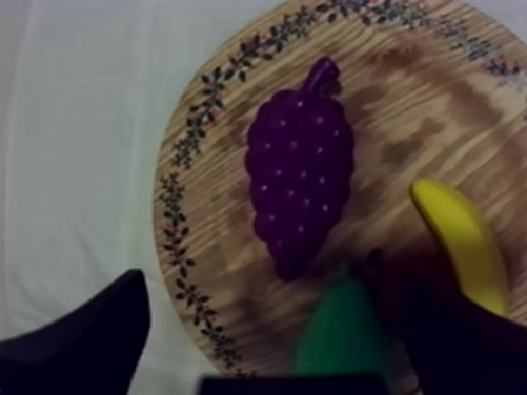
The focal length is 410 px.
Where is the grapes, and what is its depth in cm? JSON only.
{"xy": [298, 179], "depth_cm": 23.5}
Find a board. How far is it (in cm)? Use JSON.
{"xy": [417, 115], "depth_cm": 25.4}
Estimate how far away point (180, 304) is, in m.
0.318
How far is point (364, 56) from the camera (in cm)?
26.1
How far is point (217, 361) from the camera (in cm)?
30.8
